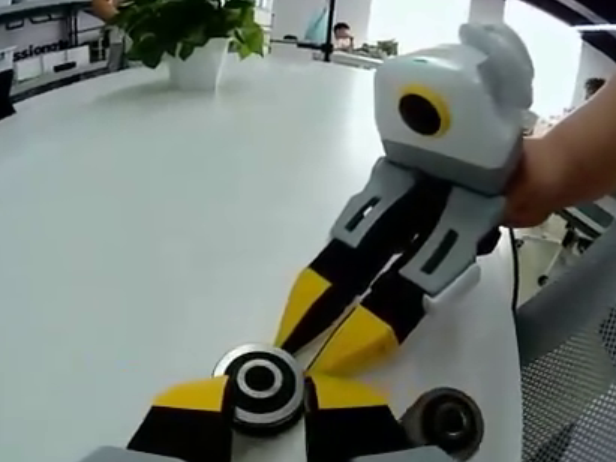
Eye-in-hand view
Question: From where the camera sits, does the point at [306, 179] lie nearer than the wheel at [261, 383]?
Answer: no

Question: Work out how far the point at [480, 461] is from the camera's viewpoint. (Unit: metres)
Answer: 0.113 metres

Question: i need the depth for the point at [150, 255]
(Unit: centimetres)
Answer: 20.3 centimetres

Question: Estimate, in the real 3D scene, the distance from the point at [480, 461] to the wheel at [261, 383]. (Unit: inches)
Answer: 4.8 inches

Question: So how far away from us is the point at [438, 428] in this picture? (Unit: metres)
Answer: 0.113 metres

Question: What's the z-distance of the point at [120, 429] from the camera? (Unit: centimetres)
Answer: 10.6 centimetres

